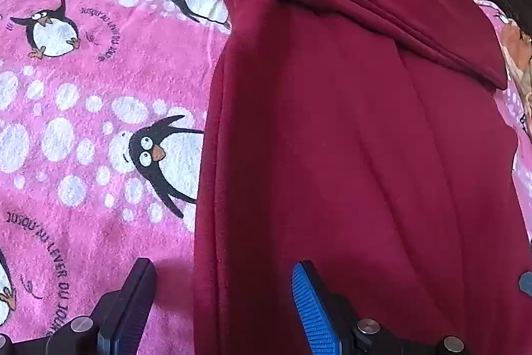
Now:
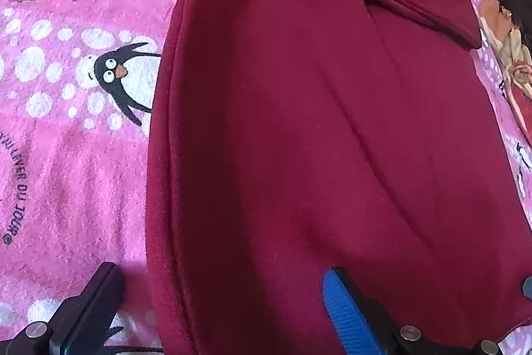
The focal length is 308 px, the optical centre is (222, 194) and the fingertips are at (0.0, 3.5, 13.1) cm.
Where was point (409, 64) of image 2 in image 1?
[440, 119]
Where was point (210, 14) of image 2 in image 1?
[250, 78]
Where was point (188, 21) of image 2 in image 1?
[229, 89]
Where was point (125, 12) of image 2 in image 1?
[158, 75]
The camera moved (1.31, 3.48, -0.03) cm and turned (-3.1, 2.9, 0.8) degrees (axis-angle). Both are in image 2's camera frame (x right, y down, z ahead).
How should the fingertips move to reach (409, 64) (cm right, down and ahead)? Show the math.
Match in image 1: (440, 119)
Lens distortion: too large to triangulate
Depth ≈ 21.3 cm
Right of the camera ≈ 16.2 cm
Down from the camera ≈ -11.3 cm
Offset = (right, down, depth) − fingertips = (16.2, -11.3, 21.3) − (0.0, 3.5, 13.1) = (16.2, -14.8, 8.2) cm
Would closing now pinch that exact spot? no
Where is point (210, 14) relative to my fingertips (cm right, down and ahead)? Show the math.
Match in image 1: (250, 78)
Lens distortion: too large to triangulate
Depth ≈ 14.9 cm
Right of the camera ≈ -0.7 cm
Down from the camera ≈ -10.0 cm
Offset = (right, down, depth) − fingertips = (-0.7, -10.0, 14.9) − (0.0, 3.5, 13.1) = (-0.7, -13.5, 1.8) cm
Would closing now pinch that exact spot? no
